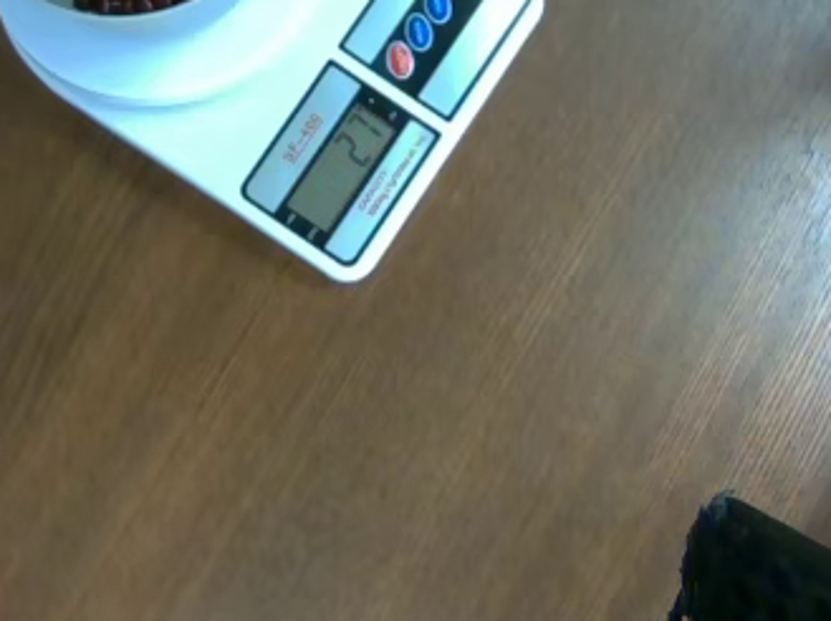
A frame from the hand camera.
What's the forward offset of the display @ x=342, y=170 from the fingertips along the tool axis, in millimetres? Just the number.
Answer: 243
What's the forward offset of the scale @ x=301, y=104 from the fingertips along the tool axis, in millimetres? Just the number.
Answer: 257
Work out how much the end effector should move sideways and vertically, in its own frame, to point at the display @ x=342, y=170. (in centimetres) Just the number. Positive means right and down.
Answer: 1.0, 4.7
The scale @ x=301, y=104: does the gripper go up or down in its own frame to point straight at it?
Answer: down
